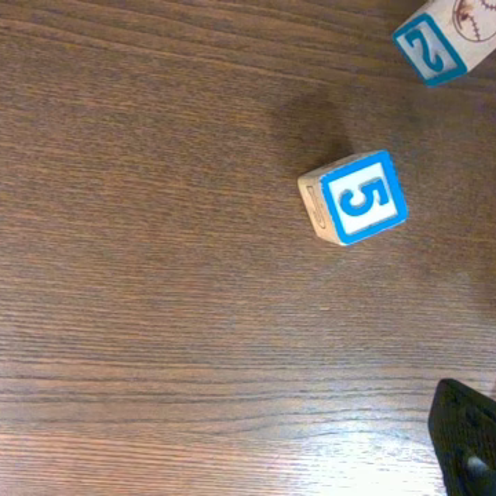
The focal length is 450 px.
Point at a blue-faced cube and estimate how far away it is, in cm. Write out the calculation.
Location: (349, 190)
Edges: (309, 216), (398, 182)
Apparent size = √((398 − 309)² + (216 − 182)²) = 95 px
True size ≈ 3.9 cm
Depth = focal length × true size / apparent size = 450 × 3.9 / 95 = 18.5 cm
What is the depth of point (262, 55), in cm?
19.5
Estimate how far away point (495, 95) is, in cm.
20.7
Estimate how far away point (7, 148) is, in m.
0.191
